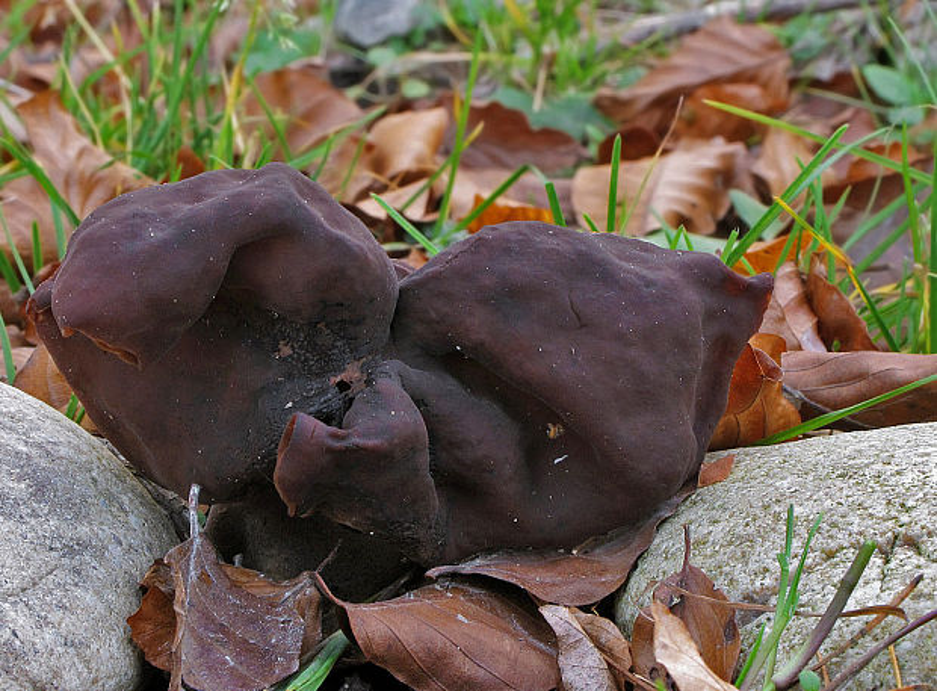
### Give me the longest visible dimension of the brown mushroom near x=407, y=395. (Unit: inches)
around 3.7 inches

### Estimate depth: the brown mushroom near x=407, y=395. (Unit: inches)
Somewhere near 8.5 inches.

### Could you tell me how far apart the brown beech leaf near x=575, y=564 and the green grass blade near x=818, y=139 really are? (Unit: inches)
Estimated: 4.8 inches.

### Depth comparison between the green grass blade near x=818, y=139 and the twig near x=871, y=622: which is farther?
The green grass blade is more distant.

